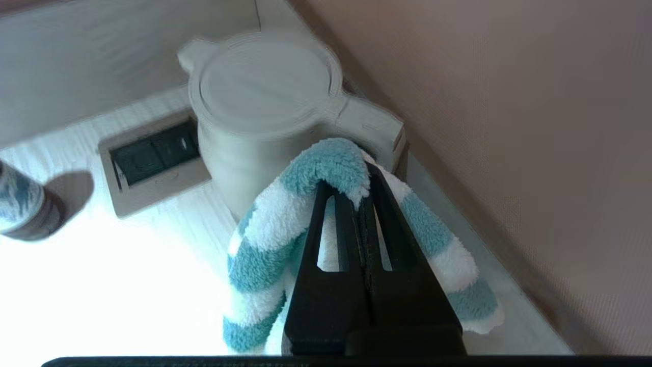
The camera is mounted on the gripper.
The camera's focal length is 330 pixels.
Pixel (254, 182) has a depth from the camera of 11 in.
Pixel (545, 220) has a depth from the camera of 8 in.
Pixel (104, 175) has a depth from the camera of 17 in.
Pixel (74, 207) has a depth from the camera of 16 in.
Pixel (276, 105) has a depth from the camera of 9 in.
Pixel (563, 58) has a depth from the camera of 6 in.
